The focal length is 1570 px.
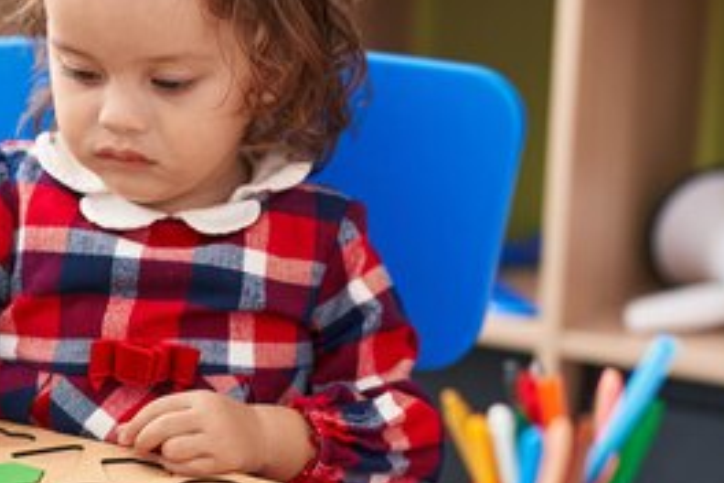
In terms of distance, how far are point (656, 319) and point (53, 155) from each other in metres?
0.92

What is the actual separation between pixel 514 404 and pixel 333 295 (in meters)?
0.34

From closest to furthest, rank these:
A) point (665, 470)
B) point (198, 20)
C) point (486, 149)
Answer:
point (198, 20) < point (486, 149) < point (665, 470)

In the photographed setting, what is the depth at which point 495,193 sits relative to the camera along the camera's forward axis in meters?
1.04

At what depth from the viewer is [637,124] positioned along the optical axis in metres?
1.81

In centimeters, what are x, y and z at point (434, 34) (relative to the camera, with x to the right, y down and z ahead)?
(10, -28, 217)

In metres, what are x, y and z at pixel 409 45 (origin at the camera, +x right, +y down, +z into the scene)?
(0.07, -0.27, 2.16)

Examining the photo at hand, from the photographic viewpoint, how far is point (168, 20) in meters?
0.84

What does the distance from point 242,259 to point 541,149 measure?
1.23 meters

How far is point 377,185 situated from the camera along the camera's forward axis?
1071 millimetres

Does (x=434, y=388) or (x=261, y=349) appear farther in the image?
(x=434, y=388)

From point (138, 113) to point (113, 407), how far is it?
170 millimetres

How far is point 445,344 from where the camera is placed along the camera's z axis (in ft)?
3.50

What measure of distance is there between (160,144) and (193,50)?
0.05 metres

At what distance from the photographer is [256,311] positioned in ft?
3.05

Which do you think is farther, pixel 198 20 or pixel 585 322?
pixel 585 322

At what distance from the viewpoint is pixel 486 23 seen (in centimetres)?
213

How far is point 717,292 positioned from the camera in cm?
172

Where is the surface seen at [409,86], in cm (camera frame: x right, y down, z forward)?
(3, -10, 105)

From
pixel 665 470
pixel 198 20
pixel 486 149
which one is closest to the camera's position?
pixel 198 20

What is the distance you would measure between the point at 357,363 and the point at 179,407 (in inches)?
6.7

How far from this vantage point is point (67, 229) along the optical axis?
0.92 metres
